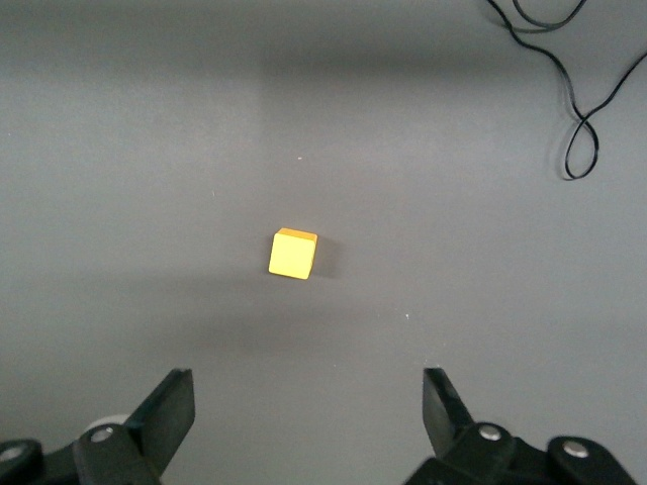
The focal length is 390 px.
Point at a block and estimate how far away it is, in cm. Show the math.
Pixel: (293, 247)
Edges: (288, 276), (296, 230)
Size in pixels = sqrt((296 - 288)^2 + (276 - 230)^2) = 47 px
Actual size ≈ 5.8 cm
Distance from the camera = focal length * actual size / size in pixels = 390 * 5.8 / 47 = 48.1 cm
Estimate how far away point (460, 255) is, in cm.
52.2
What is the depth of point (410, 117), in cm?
49.7
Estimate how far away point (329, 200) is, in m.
0.518
